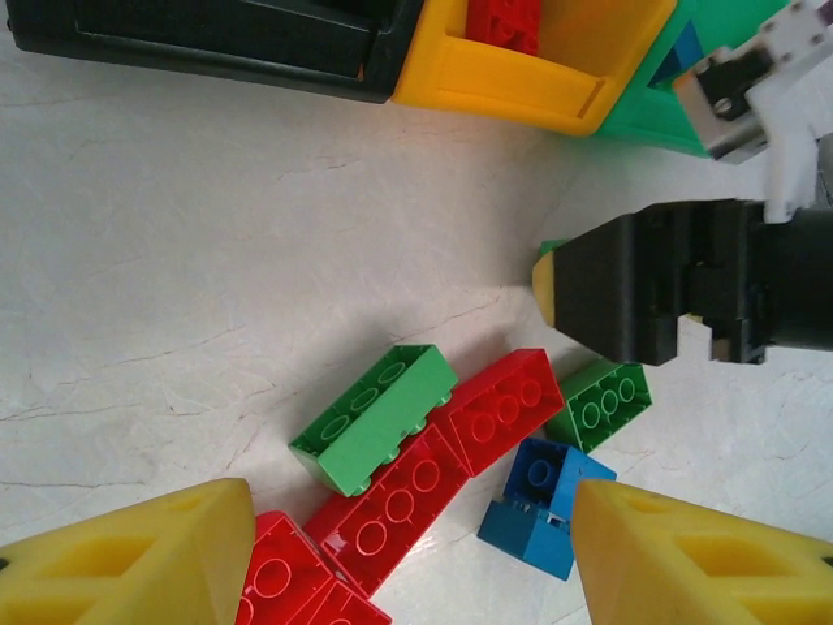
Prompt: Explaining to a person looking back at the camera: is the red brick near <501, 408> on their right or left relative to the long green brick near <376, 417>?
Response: Left.

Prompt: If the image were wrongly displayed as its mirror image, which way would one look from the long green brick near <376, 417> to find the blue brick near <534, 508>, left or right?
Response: Left.

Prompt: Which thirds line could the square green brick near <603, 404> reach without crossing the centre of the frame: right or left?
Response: Right.

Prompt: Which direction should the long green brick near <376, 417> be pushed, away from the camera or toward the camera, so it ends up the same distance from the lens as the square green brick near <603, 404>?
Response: Away from the camera.

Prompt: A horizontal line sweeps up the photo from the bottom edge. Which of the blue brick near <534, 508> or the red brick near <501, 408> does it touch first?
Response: The blue brick.

